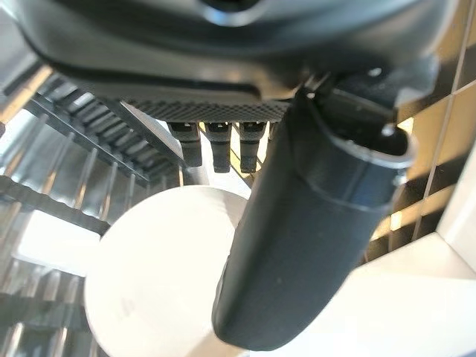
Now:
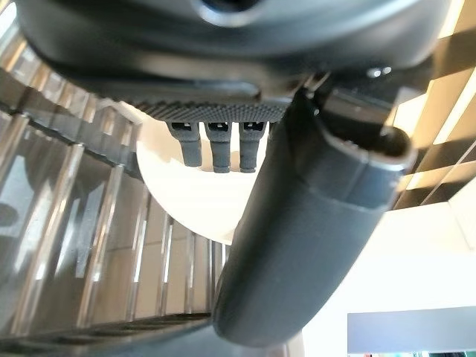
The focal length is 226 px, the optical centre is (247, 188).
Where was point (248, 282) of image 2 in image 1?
on the gripper
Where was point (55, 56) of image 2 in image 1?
on the gripper
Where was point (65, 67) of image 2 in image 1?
on the gripper
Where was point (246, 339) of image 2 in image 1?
on the gripper
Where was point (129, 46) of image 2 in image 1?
on the gripper
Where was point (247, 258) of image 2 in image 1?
on the gripper
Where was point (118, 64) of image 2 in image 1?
on the gripper
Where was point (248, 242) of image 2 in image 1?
on the gripper
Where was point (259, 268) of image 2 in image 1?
on the gripper
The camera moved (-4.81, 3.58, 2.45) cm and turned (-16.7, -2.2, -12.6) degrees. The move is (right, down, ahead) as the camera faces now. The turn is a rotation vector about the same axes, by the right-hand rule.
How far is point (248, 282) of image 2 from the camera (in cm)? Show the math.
Same point in image 1: it moves with the camera, so can't triangulate
Estimated depth ~ 6.4 cm
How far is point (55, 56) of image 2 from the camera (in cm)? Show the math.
Same point in image 1: it moves with the camera, so can't triangulate
Estimated depth ~ 4.6 cm
